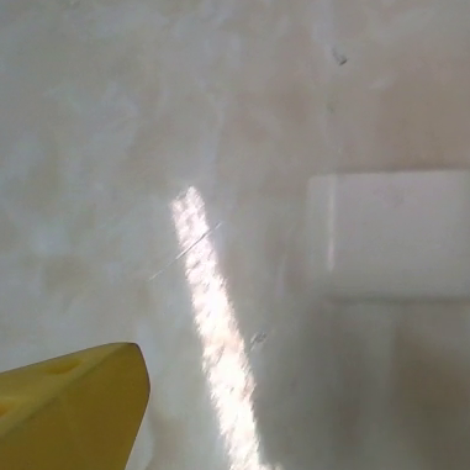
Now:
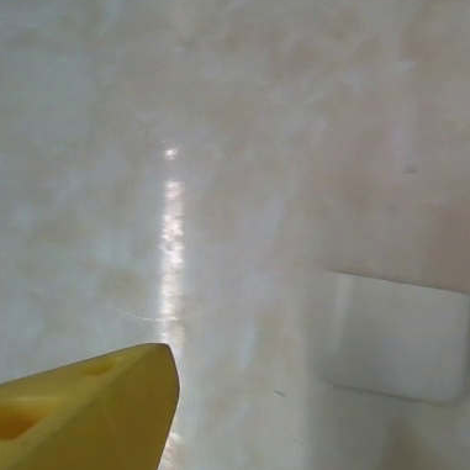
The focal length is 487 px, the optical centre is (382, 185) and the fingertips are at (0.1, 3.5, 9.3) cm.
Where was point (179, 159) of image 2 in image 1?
[93, 126]
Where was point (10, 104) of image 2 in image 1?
out of view
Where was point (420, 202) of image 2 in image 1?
[364, 91]
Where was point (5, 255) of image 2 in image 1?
out of view
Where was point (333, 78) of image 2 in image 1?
out of view
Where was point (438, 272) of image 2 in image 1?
[407, 158]
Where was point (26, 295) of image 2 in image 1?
out of view
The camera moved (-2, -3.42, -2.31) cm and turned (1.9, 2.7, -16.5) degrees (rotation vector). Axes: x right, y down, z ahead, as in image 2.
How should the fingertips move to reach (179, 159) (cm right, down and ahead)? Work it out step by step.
Match in image 1: (93, 126)
Lens distortion: small
Without the rotation = (93, 126) rotated by (-1.9, -2.7, 16.5) degrees = (91, 56)
Shift in y = 56 − 159 = -103 px
Pixels from centre = 56 − 185 = -129 px
Depth = (focal length × move down − pixels from centre × move ahead) ÷ shift = (487 × (-3.42) − (-129) × (-2.31)) ÷ (-103) = (-1665.54 − 297.99) ÷ (-103) = -1963.53 ÷ (-103) = 19.1 cm
Right of the camera = (x − centre x) × depth ÷ focal length = (179 − 382) × 19.1 ÷ 487 = -8.0 cm
Down from the camera = (y − centre y) × depth ÷ focal length = (159 − 185) × 19.1 ÷ 487 = -1.0 cm
From the fingertips = (right, down, depth) − fingertips = (-8.0, -1.0, 19.1) − (0.1, 3.5, 9.3) = (-8.1, -4.5, 9.8) cm
Between the fingers? no
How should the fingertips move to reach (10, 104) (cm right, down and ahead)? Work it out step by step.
Match in image 1: out of view, so can't triangulate
Depth ≈ 19.3 cm
Right of the camera ≈ -15.0 cm
Down from the camera ≈ -3.3 cm
From the fingertips = (right, down, depth) − fingertips = (-15.0, -3.3, 19.3) − (0.1, 3.5, 9.3) = (-15.1, -6.8, 10.0) cm
Between the fingers? no
